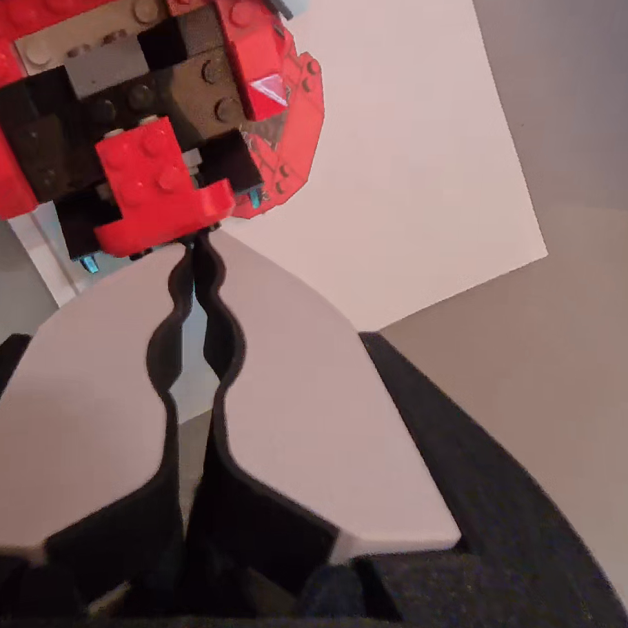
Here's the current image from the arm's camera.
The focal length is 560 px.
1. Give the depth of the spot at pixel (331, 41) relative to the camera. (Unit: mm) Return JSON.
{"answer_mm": 139}
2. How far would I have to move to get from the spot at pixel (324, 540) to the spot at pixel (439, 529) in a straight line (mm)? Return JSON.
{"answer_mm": 14}
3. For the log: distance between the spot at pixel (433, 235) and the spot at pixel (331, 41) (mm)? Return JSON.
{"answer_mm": 60}
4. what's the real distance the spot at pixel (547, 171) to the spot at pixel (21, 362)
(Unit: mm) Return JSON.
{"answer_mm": 147}
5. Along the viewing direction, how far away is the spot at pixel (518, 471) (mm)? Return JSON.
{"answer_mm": 80}
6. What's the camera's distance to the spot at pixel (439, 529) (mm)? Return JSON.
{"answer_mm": 71}
